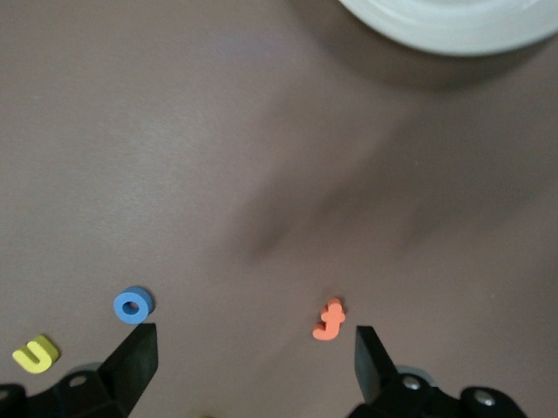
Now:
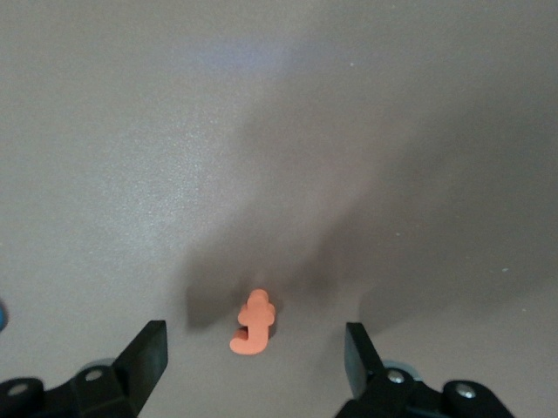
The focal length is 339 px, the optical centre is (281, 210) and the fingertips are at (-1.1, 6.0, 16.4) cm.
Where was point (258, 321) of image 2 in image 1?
[334, 319]
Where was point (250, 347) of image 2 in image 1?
[327, 335]
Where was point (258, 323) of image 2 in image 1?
[334, 320]
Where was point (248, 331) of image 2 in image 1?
[326, 325]
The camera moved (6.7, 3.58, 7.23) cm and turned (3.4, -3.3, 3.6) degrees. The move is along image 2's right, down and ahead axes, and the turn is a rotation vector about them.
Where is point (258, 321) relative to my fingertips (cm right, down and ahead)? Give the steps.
In image 1: (334, 319)
Lens distortion: small
With the camera's turn undone = (334, 319) rotated by (-3.4, 3.3, -3.6) degrees = (363, 339)
Shift in x = 363 − 258 = 105 px
Pixels from centre = 363 − 281 = 82 px
Depth = (focal length × move right − pixels from centre × move ahead) / shift = (339 × 6.7 − 82 × 7.23) / 105 = (2271.3 − 592.86) / 105 = 1678.44 / 105 = 16.0 cm
Right of the camera = (x − centre x) × depth / focal length = (258 − 281) × 16.0 / 339 = -1.1 cm
Down from the camera = (y − centre y) × depth / focal length = (321 − 210) × 16.0 / 339 = 5.2 cm
From the fingertips = (right, down, depth) − fingertips = (-1.1, 5.2, 16.0) − (-1.1, 6.0, 16.4) = (0.0, -0.8, -0.4) cm
Would closing now pinch that exact spot? yes
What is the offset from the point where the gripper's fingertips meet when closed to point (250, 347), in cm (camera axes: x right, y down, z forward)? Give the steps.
In image 1: (327, 335)
Lens distortion: small
With the camera's turn undone = (327, 335) rotated by (-3.4, 3.3, -3.6) degrees = (357, 356)
Shift in x = 357 − 250 = 107 px
Pixels from centre = 357 − 281 = 76 px
Depth = (focal length × move right − pixels from centre × move ahead) / shift = (339 × 6.7 − 76 × 7.23) / 107 = (2271.3 − 549.48) / 107 = 1721.82 / 107 = 16.1 cm
Right of the camera = (x − centre x) × depth / focal length = (250 − 281) × 16.1 / 339 = -1.5 cm
Down from the camera = (y − centre y) × depth / focal length = (347 − 210) × 16.1 / 339 = 6.5 cm
From the fingertips = (right, down, depth) − fingertips = (-1.5, 6.5, 16.1) − (-1.1, 6.0, 16.4) = (-0.4, 0.5, -0.3) cm
Would closing now pinch that exact spot? yes
